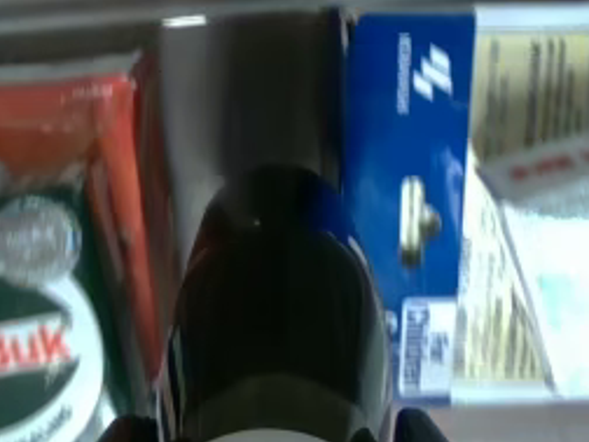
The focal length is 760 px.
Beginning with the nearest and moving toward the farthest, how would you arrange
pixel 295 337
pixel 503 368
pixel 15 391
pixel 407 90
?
pixel 295 337 → pixel 15 391 → pixel 407 90 → pixel 503 368

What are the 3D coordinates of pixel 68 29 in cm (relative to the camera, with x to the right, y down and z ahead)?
(-5.9, -5.0, 19.2)

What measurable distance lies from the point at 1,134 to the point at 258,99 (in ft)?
0.225

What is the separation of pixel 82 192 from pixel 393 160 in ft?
0.237

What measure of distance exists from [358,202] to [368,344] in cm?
7.7

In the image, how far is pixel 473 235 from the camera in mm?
185

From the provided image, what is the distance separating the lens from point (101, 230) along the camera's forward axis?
0.504 ft

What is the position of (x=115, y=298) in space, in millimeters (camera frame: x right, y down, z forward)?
(-37, 16, 156)

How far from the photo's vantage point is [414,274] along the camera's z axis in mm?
189

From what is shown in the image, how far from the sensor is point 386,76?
17.2 centimetres

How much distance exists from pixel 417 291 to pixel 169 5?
0.096m

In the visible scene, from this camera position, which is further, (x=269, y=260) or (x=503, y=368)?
(x=503, y=368)

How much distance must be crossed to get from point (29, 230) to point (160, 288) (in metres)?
0.046

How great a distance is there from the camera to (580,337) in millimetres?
166

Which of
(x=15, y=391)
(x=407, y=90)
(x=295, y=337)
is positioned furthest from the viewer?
(x=407, y=90)

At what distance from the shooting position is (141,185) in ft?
0.562

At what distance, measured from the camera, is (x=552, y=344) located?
16.7 cm

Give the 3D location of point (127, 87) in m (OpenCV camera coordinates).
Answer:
(-0.037, -0.029, 0.164)

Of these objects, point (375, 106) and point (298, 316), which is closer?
point (298, 316)

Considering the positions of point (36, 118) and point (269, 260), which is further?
point (36, 118)

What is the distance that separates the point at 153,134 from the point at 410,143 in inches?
2.46

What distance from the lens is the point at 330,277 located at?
4.53 inches

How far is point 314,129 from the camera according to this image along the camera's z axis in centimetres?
20.5
